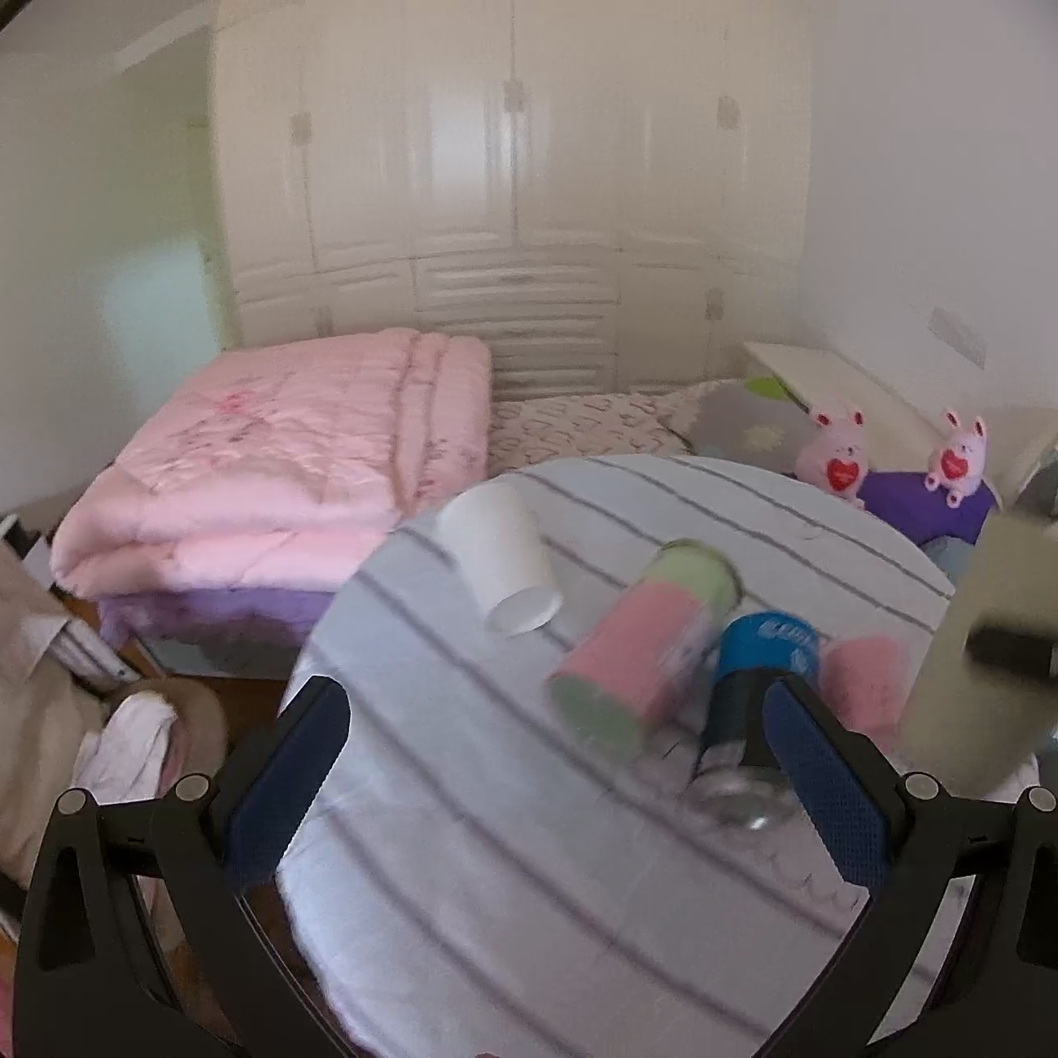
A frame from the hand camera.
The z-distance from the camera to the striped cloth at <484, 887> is 20.3 centimeters.
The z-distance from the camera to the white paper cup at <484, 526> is 32.9 centimeters.
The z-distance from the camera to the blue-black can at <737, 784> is 20.0 centimeters.
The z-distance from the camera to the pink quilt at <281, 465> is 80.5 centimeters.
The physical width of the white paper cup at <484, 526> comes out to 5.7 centimeters.
